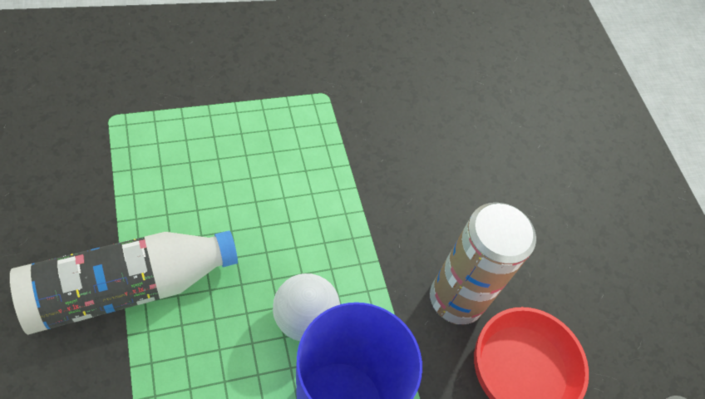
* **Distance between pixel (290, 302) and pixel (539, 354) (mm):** 230 mm
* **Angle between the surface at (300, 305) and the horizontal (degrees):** 24 degrees
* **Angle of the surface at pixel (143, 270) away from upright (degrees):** 62 degrees
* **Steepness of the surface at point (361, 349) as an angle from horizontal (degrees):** 86 degrees
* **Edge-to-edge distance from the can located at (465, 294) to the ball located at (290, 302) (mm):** 89 mm
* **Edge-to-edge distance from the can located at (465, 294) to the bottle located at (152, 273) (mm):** 176 mm
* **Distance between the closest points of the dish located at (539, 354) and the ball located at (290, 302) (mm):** 121 mm
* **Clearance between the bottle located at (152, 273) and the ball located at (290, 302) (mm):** 44 mm
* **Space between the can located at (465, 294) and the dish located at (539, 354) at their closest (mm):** 9 mm
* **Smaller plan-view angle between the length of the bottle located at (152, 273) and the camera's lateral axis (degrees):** 21 degrees
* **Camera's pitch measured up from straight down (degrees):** 33 degrees
